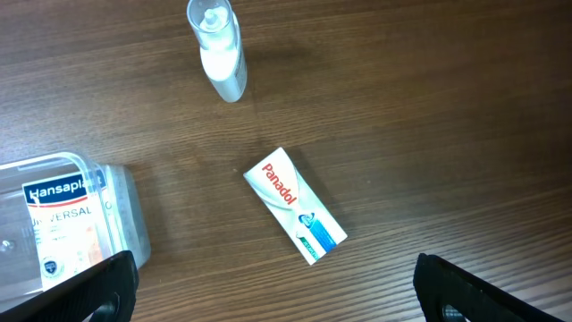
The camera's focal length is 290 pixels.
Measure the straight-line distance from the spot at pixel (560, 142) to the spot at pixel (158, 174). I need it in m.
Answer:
approximately 0.483 metres
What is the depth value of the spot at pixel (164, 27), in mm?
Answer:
approximately 328 millimetres
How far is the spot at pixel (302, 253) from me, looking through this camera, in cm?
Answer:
approximately 30.4 centimetres
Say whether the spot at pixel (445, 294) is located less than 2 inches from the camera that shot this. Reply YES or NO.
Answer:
NO
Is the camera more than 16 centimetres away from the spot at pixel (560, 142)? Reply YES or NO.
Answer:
YES
